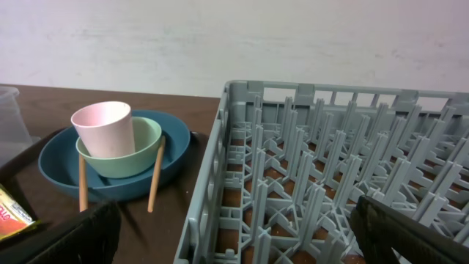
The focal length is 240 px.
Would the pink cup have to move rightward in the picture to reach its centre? Yes
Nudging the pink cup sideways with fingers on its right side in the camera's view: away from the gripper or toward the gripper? Away from the gripper
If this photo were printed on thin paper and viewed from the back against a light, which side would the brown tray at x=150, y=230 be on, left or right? Right
